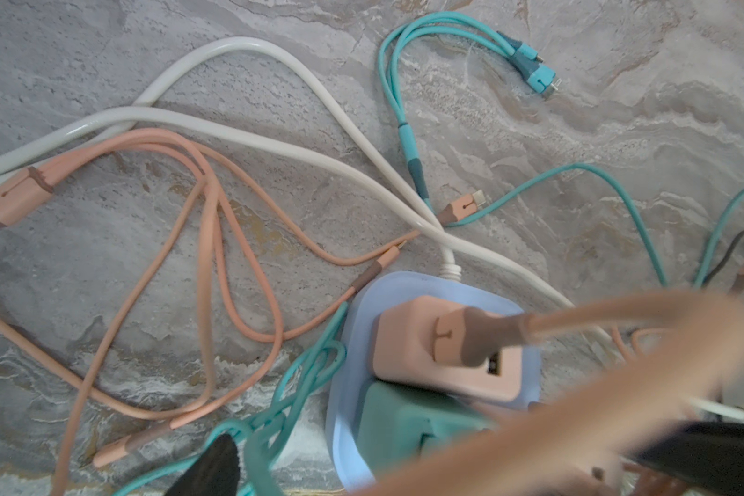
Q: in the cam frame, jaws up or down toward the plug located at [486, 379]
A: up
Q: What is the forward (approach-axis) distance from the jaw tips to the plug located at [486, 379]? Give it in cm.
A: 1.1
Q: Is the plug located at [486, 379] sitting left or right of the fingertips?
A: right
